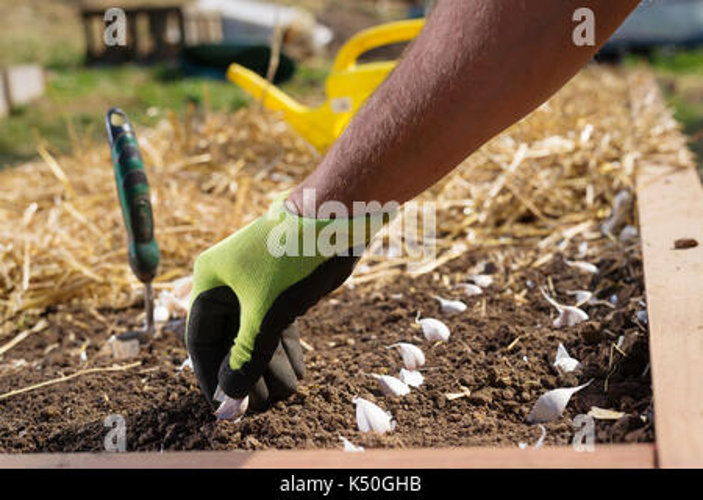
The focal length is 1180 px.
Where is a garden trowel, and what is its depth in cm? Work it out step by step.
Pixel: (133, 211)
Opposite edges: (117, 108), (149, 339)
Size in pixels = sqrt((149 - 117)^2 + (339 - 108)^2) = 233 px
True size ≈ 17.4 cm
Distance from the camera = focal length * true size / size in pixels = 1180 * 17.4 / 233 = 88.1 cm
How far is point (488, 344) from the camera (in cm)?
87.6
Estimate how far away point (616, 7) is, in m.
0.656
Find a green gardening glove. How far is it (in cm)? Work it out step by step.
Pixel: (266, 299)
Opposite edges: (202, 389), (322, 219)
Size in pixels = sqrt((322 - 202)^2 + (389 - 219)^2) = 208 px
True size ≈ 13.3 cm
Distance from the camera = focal length * true size / size in pixels = 1180 * 13.3 / 208 = 75.5 cm
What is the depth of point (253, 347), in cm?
75.1
